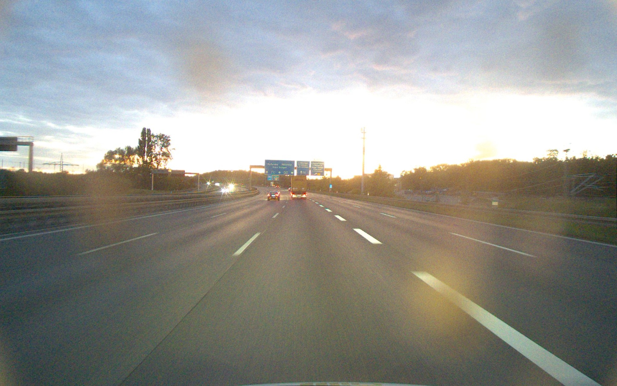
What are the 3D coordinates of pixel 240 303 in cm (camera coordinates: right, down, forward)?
(-99, 146, 701)

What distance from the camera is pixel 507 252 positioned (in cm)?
1295

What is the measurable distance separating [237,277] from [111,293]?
84.7 inches

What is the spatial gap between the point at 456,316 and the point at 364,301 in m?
1.34

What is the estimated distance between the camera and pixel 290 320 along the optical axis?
238 inches

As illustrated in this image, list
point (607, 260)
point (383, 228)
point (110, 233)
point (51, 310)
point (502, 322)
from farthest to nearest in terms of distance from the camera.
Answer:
point (383, 228) > point (110, 233) > point (607, 260) > point (51, 310) > point (502, 322)

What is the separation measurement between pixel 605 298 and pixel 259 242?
9.69 metres

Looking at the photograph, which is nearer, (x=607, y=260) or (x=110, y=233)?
(x=607, y=260)

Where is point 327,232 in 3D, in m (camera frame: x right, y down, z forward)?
(0.50, 1.45, 18.79)

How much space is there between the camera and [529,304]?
277 inches

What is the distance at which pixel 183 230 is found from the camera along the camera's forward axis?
64.7ft

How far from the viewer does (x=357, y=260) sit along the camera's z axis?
38.0 ft

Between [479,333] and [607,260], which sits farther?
[607,260]

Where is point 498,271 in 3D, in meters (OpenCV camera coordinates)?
(3.58, 1.49, 10.02)

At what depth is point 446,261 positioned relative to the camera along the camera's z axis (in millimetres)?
11233

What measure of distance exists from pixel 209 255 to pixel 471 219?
1834 centimetres

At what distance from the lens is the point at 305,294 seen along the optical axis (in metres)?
7.63

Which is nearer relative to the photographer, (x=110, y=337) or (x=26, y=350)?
(x=26, y=350)

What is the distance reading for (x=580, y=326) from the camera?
5976mm

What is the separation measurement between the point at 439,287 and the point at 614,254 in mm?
6918

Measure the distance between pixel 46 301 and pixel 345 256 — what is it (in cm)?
655

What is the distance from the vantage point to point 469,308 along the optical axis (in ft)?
22.3

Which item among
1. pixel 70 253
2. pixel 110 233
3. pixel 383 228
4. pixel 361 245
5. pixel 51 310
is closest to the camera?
pixel 51 310
